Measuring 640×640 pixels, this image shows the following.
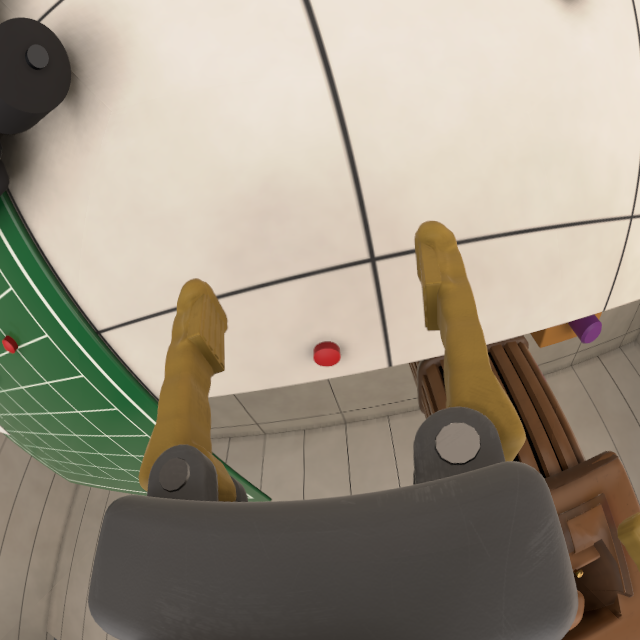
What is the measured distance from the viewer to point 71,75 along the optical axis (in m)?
0.101

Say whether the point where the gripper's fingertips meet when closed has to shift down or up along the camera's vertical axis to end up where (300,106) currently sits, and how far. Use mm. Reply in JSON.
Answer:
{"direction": "up", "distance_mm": 93}

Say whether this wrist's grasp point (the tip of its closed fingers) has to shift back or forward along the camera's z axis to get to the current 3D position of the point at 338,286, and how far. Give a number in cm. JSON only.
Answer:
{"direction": "forward", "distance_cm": 7.8}

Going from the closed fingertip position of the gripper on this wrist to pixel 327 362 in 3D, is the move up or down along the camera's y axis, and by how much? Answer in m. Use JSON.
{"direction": "down", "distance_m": 0.054}

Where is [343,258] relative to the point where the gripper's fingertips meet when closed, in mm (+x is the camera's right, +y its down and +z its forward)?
(18, -21, 64)

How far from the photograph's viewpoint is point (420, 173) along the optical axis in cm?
16.0

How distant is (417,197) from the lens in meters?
0.170

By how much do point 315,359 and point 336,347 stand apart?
0.064 feet

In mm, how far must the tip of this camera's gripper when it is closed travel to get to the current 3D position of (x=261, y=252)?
73

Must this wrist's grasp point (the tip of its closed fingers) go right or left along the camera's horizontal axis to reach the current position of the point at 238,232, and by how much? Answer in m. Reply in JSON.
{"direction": "left", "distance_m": 0.048}

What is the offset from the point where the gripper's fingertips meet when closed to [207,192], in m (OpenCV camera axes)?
(-0.064, -0.057, 0.031)

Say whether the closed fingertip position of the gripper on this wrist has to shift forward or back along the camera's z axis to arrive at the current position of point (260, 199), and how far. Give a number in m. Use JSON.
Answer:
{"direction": "forward", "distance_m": 0.036}

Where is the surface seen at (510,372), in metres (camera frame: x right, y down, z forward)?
(0.357, 0.098, 0.496)

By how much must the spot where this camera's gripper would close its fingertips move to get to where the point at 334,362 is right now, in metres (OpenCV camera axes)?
(0.015, 0.054, 0.114)

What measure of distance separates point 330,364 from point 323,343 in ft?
0.061

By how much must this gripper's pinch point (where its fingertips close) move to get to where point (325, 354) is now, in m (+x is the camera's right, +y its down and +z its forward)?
(0.007, 0.047, 0.107)

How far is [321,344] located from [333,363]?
0.062 feet

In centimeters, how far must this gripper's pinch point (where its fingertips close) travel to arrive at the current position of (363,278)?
8.2

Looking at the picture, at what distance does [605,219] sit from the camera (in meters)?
0.168

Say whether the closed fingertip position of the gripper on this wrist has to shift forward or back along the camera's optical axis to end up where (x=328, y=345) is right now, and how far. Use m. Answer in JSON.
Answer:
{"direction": "forward", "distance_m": 0.109}
